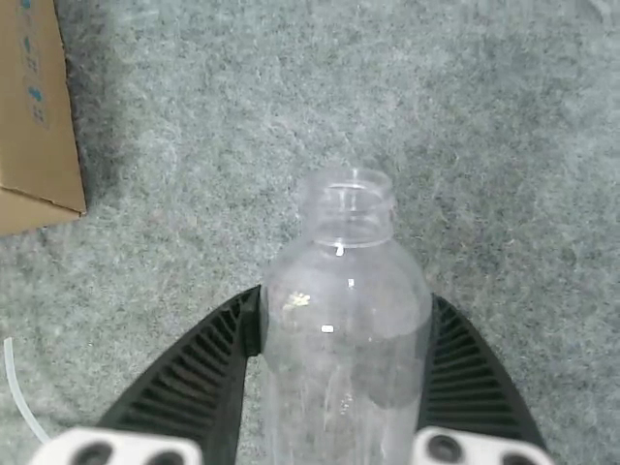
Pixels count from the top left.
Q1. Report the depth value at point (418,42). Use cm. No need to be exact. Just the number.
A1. 22

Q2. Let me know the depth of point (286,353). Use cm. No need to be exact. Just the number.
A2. 13

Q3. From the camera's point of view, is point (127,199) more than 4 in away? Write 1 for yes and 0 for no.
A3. 1

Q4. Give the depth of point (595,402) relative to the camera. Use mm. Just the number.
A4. 192

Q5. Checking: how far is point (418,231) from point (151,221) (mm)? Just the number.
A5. 127

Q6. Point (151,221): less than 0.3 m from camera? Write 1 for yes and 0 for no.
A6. 1

